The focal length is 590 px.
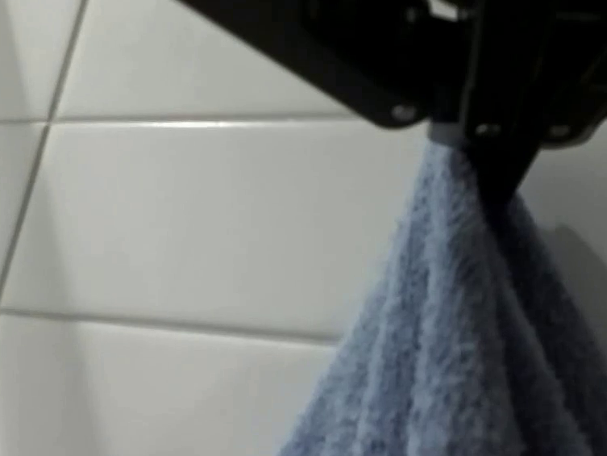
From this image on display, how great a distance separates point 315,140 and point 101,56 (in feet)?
0.324

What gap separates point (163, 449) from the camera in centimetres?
19.4

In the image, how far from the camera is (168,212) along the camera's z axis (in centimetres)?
21.3

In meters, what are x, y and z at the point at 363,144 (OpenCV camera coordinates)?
(0.020, -0.027, 0.192)

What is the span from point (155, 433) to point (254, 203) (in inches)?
3.16

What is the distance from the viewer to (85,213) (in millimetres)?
225

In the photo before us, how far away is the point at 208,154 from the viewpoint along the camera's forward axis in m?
0.213

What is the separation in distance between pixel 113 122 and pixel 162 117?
2.1cm

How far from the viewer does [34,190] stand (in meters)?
0.236

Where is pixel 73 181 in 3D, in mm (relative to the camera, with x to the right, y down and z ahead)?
(-85, -17, 231)

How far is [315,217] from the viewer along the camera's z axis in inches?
7.58

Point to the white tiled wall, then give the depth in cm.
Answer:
[185, 222], 21.0 cm

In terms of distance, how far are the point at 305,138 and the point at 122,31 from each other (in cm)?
9.2

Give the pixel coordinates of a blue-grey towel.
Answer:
(442, 382)

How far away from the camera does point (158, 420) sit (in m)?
0.197

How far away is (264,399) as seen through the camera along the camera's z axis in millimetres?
184
